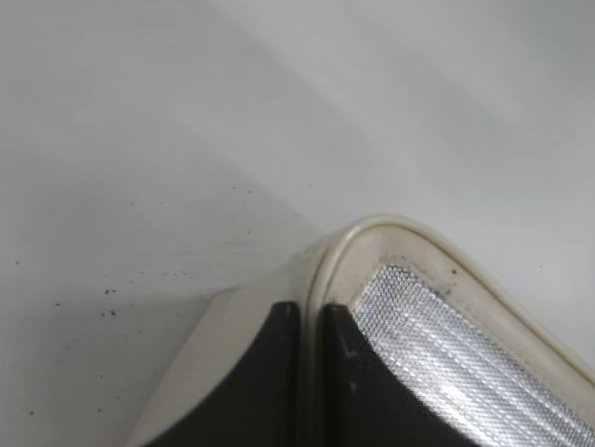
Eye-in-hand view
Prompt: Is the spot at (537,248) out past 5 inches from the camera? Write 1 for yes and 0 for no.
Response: 1

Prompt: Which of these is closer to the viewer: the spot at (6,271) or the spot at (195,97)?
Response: the spot at (6,271)

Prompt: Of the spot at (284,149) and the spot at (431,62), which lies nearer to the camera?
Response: the spot at (284,149)

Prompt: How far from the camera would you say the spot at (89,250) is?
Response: 8.2 inches

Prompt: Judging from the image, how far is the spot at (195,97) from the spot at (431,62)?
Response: 6.0 inches

